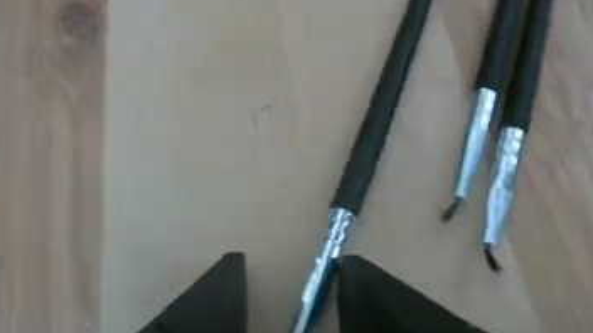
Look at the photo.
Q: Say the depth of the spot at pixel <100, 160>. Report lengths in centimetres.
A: 10.4
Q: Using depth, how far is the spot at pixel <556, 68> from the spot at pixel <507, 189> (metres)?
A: 0.037
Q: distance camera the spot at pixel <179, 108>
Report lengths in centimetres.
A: 11.1
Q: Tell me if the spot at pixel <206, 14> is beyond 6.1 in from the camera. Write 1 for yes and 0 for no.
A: 0
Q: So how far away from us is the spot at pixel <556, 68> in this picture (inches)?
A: 5.0
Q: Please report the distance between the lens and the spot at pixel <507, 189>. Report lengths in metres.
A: 0.106
